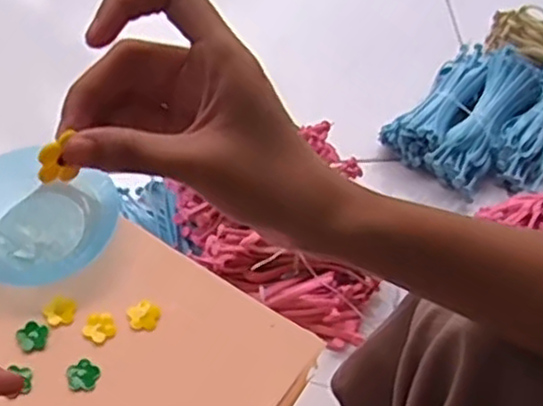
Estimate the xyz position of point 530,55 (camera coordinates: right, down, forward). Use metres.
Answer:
(0.350, -0.195, 0.990)

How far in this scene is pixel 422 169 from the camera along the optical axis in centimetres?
90.3

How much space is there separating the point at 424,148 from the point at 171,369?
19.80 inches

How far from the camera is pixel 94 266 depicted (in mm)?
529

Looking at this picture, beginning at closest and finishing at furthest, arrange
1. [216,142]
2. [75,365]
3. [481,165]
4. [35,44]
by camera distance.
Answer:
[216,142] < [75,365] < [481,165] < [35,44]

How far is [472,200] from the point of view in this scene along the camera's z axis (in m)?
0.89

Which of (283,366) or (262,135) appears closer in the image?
(262,135)

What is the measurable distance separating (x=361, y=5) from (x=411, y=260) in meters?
0.96

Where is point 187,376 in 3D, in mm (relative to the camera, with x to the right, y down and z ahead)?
(-61, 126, 492)

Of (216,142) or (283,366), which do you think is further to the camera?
(283,366)

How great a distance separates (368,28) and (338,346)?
670mm

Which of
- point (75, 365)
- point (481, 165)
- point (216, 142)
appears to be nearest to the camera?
point (216, 142)

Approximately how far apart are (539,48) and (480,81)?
0.11 m

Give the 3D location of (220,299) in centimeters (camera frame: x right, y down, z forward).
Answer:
(-3.9, 7.4, 52.1)

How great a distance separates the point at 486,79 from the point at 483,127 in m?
0.09

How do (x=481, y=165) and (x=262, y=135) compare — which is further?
(x=481, y=165)

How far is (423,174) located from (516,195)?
118mm

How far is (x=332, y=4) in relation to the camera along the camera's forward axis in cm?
121.5

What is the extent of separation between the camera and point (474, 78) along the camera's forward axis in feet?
3.12

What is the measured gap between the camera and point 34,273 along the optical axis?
52.9 cm

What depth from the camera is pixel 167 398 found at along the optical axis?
48.2cm

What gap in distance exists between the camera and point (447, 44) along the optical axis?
1203 millimetres

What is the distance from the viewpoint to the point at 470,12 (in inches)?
44.49
